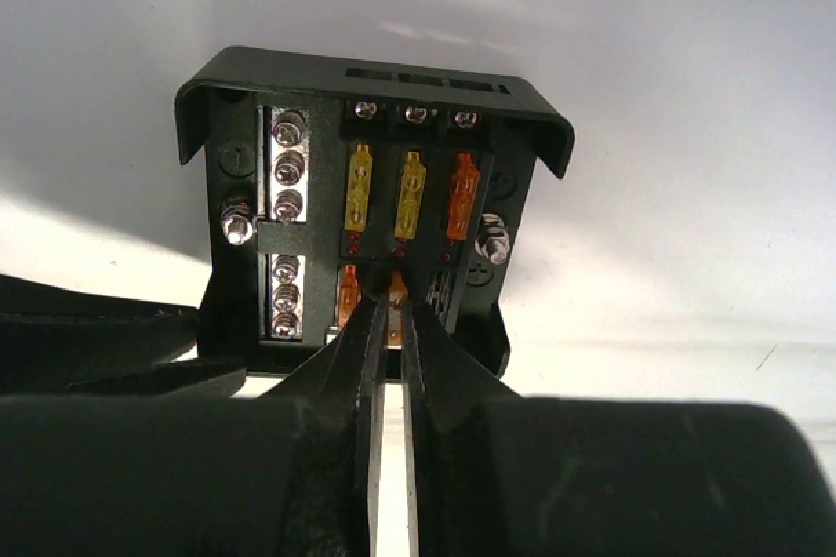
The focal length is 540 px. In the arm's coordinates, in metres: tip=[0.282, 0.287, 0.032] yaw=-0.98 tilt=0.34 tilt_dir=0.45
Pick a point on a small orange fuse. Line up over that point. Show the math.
Small orange fuse: pixel (465, 178)
Going straight down, the gripper lands at: (382, 255)
Gap right in the image: about 0.021 m
Gap up in the image: about 0.037 m
Image right, in the arm's axes = (cos(yaw), sin(yaw)) = (cos(-0.98), sin(-0.98)) = (0.557, -0.830)
Image up, in the arm's axes = (-sin(yaw), cos(yaw)) = (0.830, 0.557)
Move = gap right * image right + gap up * image up = 0.021 * (0.557, -0.830) + 0.037 * (0.830, 0.557) = (0.042, 0.003) m
Goal = tip + move = (0.282, 0.287) + (0.042, 0.003) = (0.324, 0.290) m
Length of the move = sqrt(0.042^2 + 0.003^2) = 0.042 m
Already lined up (within 0.02 m)? 0.042 >= 0.02, so no
